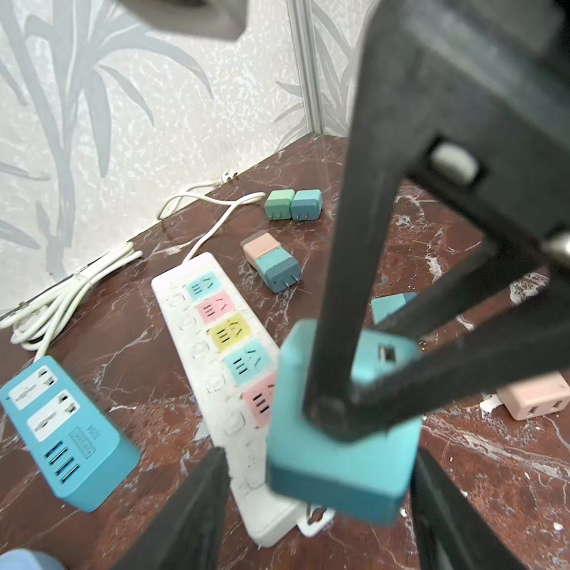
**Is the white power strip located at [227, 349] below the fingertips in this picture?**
No.

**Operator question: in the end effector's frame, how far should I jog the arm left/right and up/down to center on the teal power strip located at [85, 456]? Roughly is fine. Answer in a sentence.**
It's 18 centimeters left and 13 centimeters down in the gripper's frame.

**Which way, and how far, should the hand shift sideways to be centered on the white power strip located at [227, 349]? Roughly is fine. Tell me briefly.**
8 centimeters left.

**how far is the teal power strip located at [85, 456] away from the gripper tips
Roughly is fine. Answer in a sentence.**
It measures 25 centimeters.

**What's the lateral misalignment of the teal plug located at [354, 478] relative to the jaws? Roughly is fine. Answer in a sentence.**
I'd say 1 centimeter right.

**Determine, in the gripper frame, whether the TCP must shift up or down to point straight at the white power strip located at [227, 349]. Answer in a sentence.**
Go down.

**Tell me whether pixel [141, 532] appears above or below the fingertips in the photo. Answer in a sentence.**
In the photo, pixel [141, 532] is below the fingertips.

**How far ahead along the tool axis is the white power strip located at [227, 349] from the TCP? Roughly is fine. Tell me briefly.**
Still 18 centimeters.

